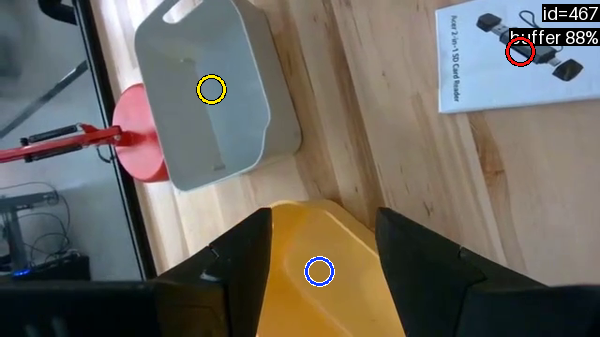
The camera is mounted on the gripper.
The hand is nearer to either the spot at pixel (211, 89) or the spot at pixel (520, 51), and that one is the spot at pixel (520, 51).
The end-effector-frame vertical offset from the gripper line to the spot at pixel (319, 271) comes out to 16.8 centimeters down.
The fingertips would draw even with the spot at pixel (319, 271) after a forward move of 18.6 centimeters.
